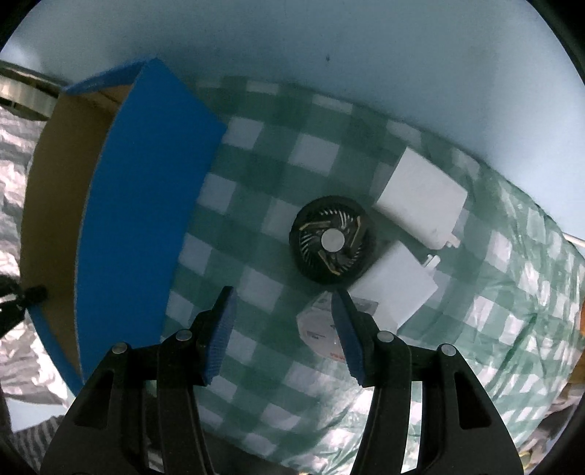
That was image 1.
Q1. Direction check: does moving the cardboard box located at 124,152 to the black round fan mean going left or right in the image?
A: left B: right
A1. B

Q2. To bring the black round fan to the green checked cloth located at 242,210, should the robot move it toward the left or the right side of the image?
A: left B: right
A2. A

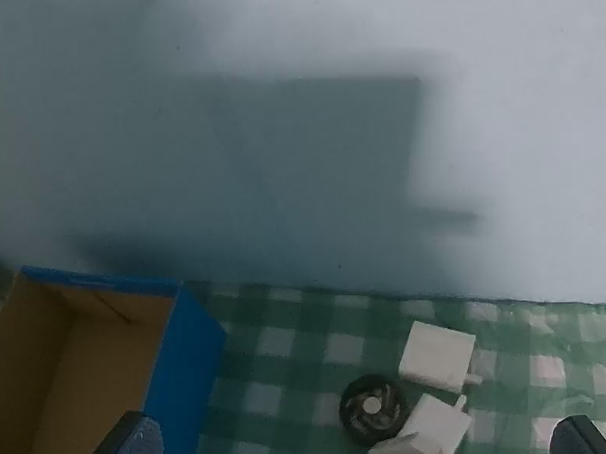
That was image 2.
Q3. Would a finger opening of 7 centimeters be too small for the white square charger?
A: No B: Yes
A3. A

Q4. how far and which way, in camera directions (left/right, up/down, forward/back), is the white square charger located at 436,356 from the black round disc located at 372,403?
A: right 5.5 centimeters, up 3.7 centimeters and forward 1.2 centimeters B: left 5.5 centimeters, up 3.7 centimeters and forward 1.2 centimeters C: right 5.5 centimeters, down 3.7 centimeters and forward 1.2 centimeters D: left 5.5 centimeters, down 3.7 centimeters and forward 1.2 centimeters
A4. A

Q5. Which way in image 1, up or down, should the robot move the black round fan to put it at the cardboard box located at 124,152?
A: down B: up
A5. B

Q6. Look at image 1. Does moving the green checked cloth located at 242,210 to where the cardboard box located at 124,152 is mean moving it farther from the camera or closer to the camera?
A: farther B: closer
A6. B

